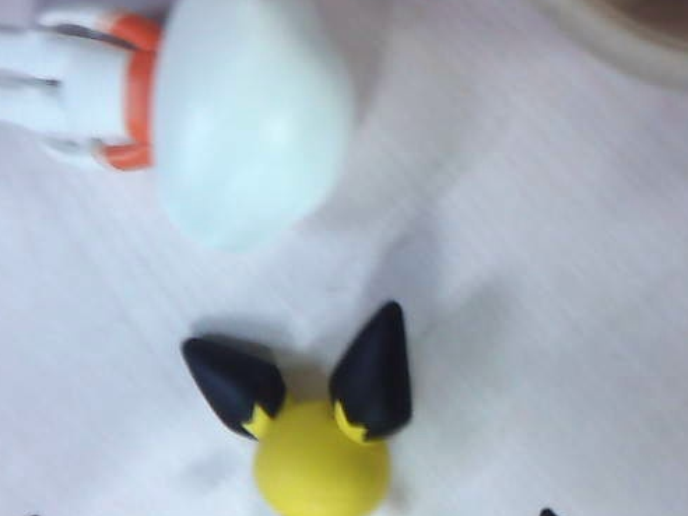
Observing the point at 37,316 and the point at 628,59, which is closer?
the point at 628,59

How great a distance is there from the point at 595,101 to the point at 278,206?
0.239 feet

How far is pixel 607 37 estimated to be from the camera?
0.449ft

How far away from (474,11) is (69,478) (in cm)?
17.1

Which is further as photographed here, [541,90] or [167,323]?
[167,323]

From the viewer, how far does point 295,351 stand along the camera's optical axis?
0.167m

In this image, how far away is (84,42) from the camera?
14.2 centimetres

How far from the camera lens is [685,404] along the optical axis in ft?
0.486

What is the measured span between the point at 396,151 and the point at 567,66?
0.042 m

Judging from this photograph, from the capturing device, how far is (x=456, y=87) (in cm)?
14.6

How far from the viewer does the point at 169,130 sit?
0.421 feet

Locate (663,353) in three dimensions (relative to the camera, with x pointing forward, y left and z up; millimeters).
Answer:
(147, -75, -22)

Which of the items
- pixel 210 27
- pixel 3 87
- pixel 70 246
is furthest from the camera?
pixel 70 246

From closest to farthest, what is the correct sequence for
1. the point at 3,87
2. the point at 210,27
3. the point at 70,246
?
1. the point at 210,27
2. the point at 3,87
3. the point at 70,246

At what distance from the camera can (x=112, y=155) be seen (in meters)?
0.147

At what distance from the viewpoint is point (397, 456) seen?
167mm

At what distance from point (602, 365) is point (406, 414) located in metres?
0.050

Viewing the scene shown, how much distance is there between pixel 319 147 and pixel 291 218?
0.019 meters

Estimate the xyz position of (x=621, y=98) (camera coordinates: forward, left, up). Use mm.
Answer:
(139, -60, 35)

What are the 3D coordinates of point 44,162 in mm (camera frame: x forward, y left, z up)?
(172, 79, 25)

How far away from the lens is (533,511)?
162mm

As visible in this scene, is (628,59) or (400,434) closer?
(628,59)
